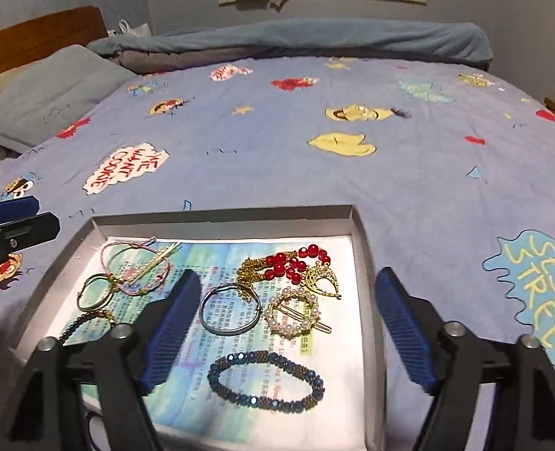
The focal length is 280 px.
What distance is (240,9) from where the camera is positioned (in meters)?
1.741

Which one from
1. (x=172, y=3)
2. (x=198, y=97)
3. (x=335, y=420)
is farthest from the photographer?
(x=172, y=3)

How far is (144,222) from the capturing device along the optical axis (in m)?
0.276

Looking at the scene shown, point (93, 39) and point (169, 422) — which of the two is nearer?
point (169, 422)

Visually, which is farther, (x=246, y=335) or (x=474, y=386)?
(x=246, y=335)

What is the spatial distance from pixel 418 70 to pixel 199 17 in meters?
1.940

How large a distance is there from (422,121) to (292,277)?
0.398 metres

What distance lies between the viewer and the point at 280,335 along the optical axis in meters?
0.190

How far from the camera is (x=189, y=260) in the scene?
25.8 cm

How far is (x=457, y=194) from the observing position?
279 mm

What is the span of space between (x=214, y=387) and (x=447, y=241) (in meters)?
0.228

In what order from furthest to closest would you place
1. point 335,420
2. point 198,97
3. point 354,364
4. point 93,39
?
point 93,39
point 198,97
point 354,364
point 335,420

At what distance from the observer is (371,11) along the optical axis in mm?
1611

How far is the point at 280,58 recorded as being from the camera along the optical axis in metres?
0.972

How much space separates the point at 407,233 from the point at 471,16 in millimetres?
2439

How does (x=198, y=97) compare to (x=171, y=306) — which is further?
(x=198, y=97)

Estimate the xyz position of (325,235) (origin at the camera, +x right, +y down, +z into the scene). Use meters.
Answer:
(0.043, 0.009, 0.254)

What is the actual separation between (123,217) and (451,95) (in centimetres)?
71.4

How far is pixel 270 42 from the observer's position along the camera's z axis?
0.950 m

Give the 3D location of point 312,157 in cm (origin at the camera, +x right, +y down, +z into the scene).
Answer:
(4.7, -9.3, 37.6)

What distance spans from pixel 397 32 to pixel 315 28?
33.1 centimetres

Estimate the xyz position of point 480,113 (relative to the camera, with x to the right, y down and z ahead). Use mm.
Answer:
(429, -227, 452)

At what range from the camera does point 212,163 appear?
399 mm
